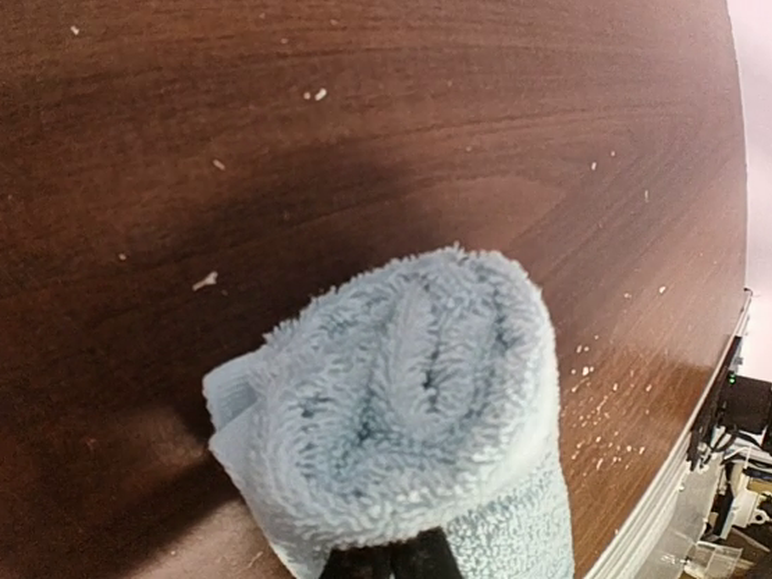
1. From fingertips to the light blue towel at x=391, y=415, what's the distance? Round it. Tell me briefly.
The light blue towel at x=391, y=415 sits 4 centimetres from the gripper's fingertips.
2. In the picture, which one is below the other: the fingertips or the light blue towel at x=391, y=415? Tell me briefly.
The fingertips appear below the light blue towel at x=391, y=415 in the picture.
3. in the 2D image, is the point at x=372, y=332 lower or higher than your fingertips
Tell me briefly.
In the 2D image, the point at x=372, y=332 appears higher than the fingertips.
